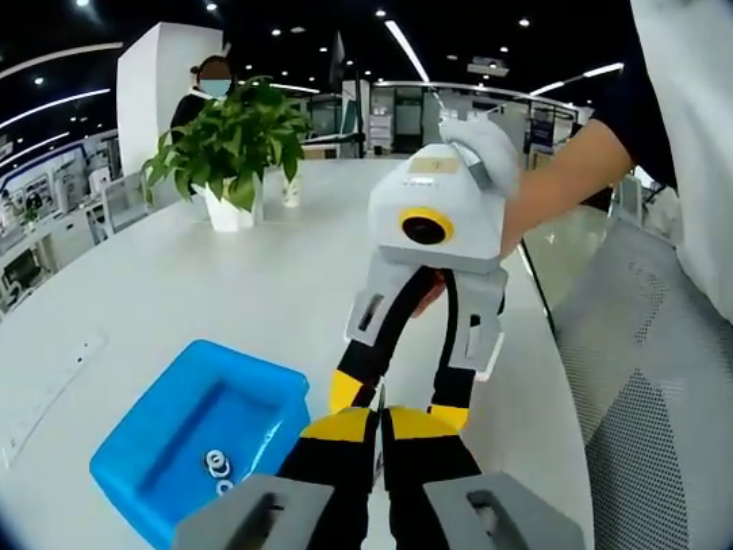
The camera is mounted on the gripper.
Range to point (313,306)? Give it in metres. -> The camera is separated from point (313,306) by 0.356 metres.
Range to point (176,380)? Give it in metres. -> The camera is separated from point (176,380) by 0.192 metres.
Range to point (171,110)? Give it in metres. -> The camera is separated from point (171,110) by 2.141 metres.
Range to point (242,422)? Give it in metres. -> The camera is separated from point (242,422) by 0.204 metres.
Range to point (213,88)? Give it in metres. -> The camera is separated from point (213,88) by 1.102 metres.
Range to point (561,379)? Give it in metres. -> The camera is separated from point (561,379) by 0.228 metres.
